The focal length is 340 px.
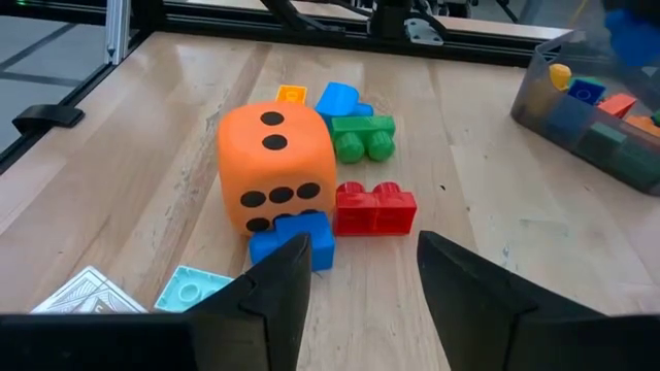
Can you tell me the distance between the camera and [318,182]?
22.9 centimetres

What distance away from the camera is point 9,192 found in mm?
281

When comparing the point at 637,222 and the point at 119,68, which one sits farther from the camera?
the point at 119,68

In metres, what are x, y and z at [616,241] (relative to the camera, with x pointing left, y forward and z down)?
(-0.252, 0.291, 0.049)

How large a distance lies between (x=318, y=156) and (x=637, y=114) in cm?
43.4

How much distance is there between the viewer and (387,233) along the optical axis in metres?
0.278

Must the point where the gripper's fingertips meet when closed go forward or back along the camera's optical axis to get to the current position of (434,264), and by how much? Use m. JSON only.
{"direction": "back", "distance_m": 0.020}

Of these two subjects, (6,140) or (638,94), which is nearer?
(6,140)

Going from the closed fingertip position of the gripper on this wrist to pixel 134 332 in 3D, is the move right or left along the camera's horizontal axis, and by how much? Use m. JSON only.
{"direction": "left", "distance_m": 0.031}

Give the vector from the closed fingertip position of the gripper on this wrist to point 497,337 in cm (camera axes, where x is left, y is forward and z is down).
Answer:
(-2.1, -4.7, 1.0)

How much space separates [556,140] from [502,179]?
105 millimetres

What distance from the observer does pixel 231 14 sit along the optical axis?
0.525m

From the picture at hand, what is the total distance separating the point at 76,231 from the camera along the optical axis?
0.260 metres

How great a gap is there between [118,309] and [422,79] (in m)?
0.431

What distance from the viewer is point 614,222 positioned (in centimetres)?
30.6

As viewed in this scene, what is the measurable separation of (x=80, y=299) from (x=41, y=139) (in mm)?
215

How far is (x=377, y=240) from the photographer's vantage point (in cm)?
27.6

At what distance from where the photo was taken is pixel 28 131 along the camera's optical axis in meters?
0.335

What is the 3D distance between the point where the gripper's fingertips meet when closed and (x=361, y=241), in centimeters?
16.7

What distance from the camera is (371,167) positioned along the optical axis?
33.6 cm

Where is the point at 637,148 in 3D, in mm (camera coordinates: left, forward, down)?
(-301, 323, -37)

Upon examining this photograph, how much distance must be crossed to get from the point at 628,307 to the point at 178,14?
0.646 metres

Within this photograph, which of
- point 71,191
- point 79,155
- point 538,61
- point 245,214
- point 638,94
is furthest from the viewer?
point 638,94

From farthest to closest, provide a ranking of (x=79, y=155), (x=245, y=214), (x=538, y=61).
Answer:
(x=538, y=61) > (x=79, y=155) > (x=245, y=214)

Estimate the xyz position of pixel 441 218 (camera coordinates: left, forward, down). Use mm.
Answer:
(-98, 296, 29)

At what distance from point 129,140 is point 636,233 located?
0.493 metres
